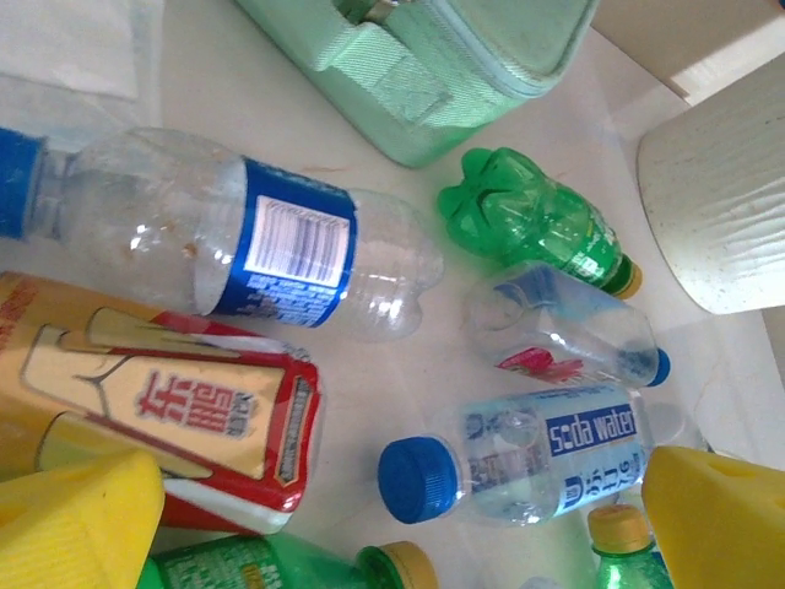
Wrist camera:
How far ahead, along the approach direction, is the green bottle at 540,226 from the gripper fingers? A rough figure will do.

Approx. 184mm

From the wrist camera view, is the green bottle at 540,226 on the gripper's left side? Return a boolean.

False

